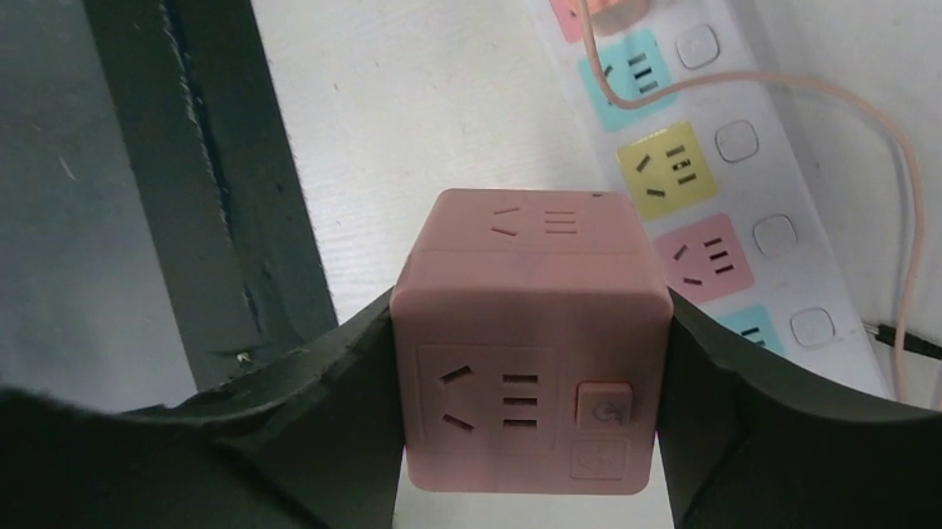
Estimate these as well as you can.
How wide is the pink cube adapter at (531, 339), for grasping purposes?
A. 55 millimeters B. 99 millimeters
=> A
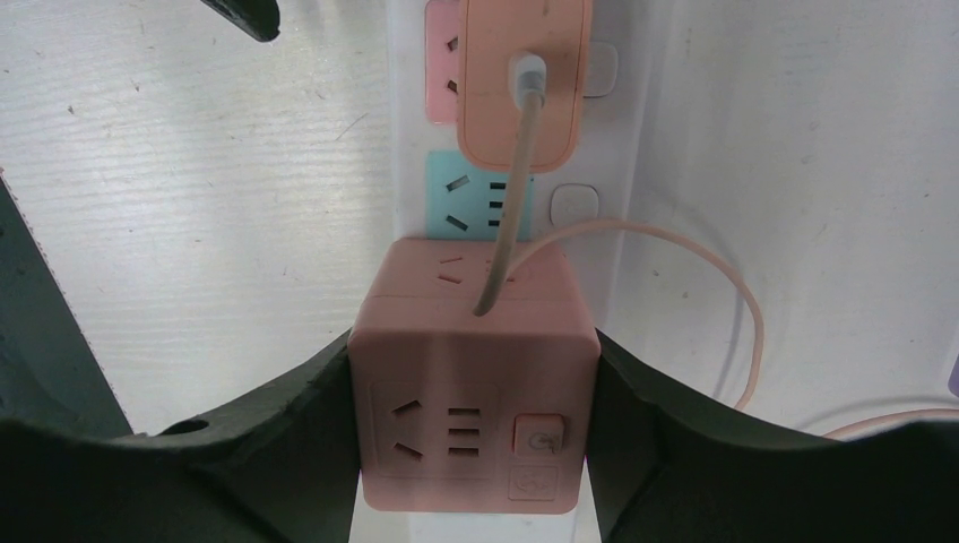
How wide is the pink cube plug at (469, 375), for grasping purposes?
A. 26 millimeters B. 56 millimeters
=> B
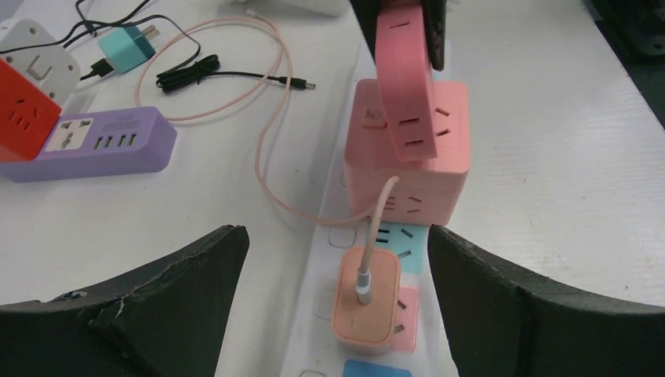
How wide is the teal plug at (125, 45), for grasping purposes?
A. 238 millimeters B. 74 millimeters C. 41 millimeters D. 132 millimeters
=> C
